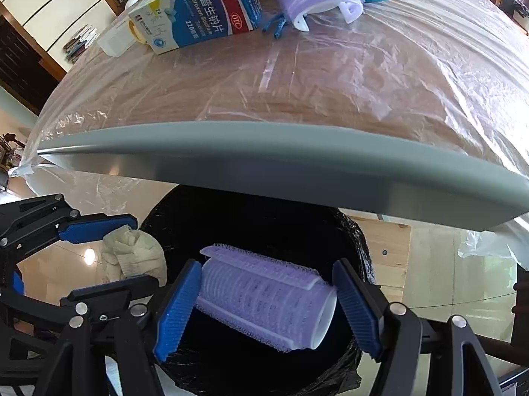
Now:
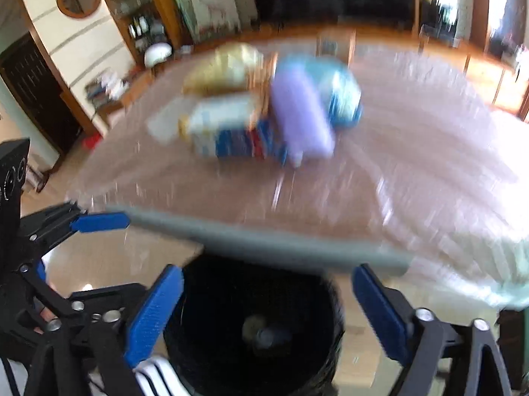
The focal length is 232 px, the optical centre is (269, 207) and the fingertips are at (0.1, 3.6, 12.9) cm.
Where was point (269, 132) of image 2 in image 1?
out of view
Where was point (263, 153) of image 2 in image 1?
[245, 25]
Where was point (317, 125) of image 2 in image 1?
out of view
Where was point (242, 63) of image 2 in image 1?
out of view
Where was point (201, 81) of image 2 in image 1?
out of view
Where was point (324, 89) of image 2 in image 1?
out of view
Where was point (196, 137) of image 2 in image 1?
[143, 22]
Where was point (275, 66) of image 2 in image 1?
out of view
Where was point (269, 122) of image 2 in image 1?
out of view
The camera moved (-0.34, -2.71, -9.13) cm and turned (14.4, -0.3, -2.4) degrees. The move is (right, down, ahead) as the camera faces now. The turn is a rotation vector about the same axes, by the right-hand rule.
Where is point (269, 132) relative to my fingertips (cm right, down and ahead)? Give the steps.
Same point in image 1: out of view, so can't triangulate
Depth ≈ 20.8 cm
Right of the camera ≈ 0.0 cm
Down from the camera ≈ -7.0 cm
Offset = (right, down, depth) − fingertips = (0.0, -7.0, 20.8) − (0.1, 3.6, 12.9) = (-0.1, -10.6, 7.9) cm
Between the fingers? no
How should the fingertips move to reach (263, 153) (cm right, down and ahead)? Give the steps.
Same point in image 1: (245, 25)
Lens distortion: too large to triangulate
Depth ≈ 22.3 cm
Right of the camera = (x − centre x) × depth ÷ focal length = (263 − 269) × 22.3 ÷ 232 = -0.6 cm
Down from the camera = (y − centre y) × depth ÷ focal length = (153 − 207) × 22.3 ÷ 232 = -5.2 cm
Offset = (right, down, depth) − fingertips = (-0.6, -5.2, 22.3) − (0.1, 3.6, 12.9) = (-0.7, -8.8, 9.4) cm
Between the fingers? no
